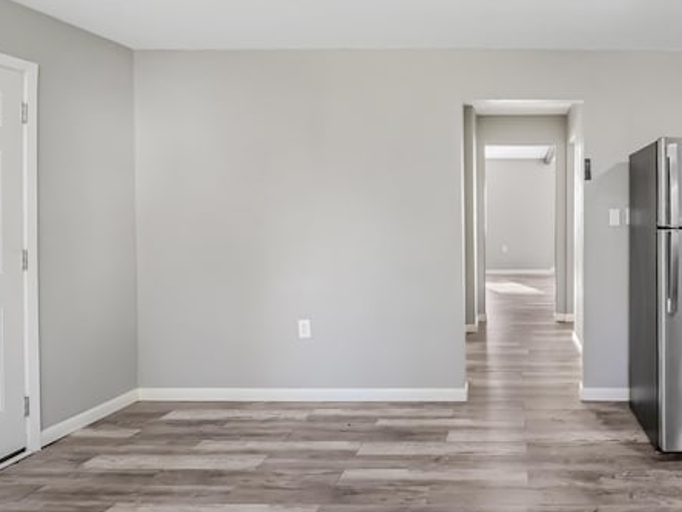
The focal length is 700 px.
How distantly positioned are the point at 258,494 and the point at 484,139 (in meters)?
5.66

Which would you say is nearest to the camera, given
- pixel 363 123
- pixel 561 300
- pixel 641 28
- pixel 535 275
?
pixel 641 28

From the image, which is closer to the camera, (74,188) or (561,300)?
(74,188)

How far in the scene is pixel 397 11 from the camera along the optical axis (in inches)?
143

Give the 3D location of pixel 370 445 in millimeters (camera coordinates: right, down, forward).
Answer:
(158, 989, 3657)

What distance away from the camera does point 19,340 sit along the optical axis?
361cm

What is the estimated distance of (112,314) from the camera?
443 cm

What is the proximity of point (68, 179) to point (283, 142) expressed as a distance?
4.27 feet

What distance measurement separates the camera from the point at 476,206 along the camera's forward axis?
25.1 feet

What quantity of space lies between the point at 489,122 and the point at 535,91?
351 cm

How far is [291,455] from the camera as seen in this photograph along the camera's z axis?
3528 millimetres

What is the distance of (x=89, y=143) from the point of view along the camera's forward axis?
165 inches

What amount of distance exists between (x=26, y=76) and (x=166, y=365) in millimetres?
1976

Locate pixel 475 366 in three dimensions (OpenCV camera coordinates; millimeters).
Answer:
(1078, 887, 5550)

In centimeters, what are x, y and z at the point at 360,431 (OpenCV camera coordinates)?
(11, 98, 392)

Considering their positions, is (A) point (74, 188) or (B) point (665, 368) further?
(A) point (74, 188)

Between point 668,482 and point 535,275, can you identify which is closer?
point 668,482

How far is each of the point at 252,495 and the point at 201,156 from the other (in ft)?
7.82

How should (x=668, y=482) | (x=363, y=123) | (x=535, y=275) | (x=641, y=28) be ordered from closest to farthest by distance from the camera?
(x=668, y=482) → (x=641, y=28) → (x=363, y=123) → (x=535, y=275)

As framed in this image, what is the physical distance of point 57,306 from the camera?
3.90 metres

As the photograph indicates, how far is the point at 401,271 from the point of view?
450 cm

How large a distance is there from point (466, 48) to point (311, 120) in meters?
1.08

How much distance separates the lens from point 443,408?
4.34m
